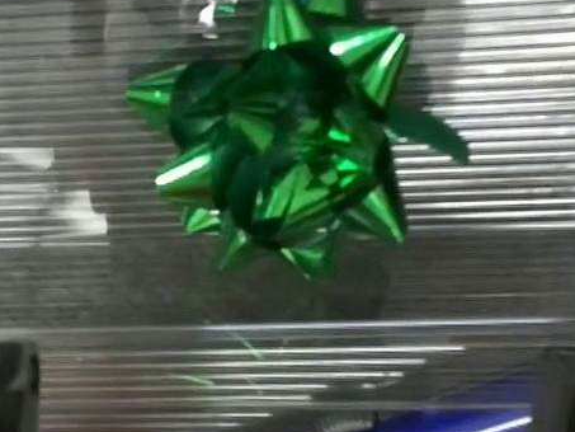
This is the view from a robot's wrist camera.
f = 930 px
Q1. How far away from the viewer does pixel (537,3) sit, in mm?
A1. approximately 216mm

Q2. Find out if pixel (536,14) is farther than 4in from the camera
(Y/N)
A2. Y

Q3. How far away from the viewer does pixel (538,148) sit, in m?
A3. approximately 0.235m

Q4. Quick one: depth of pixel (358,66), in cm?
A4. approximately 19.1cm

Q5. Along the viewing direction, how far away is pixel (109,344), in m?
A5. approximately 0.254m

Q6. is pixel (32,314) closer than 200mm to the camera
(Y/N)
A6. N

